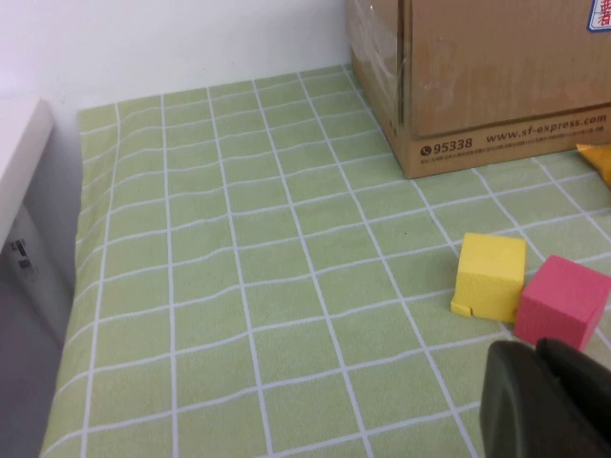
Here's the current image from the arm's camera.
Check: the spot at pixel [589, 163] nearer than 100 centimetres to camera? Return a boolean. -> True
Guess how far the spot at pixel [235, 115] is from the lens. I need it in cm. Tell me briefly. -> 59.0 centimetres from the camera.
Camera-wise, the spot at pixel [267, 172] or the spot at pixel [307, 378], which is closer? Tell me briefly. -> The spot at pixel [307, 378], it seems.
What's the depth to the spot at pixel [220, 342]? I need it in cm. Tell me briefly. -> It's 36.7 centimetres away.
Depth of the spot at pixel [438, 411] from the viewer? I need it in cm. Tell me briefly. -> About 31.4 centimetres.
In three-dimensional space, how far apart are the spot at pixel [220, 342] and the spot at pixel [572, 50]? I need it in cm. Tell me briefly. -> Looks like 31.4 centimetres.
How far is the spot at pixel [572, 50] from where the picture was taken? I need it in cm. Tell me briefly. -> 40.6 centimetres.
